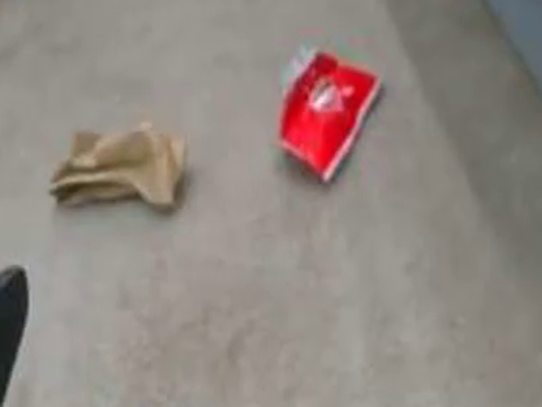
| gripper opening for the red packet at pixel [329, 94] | 9 cm |
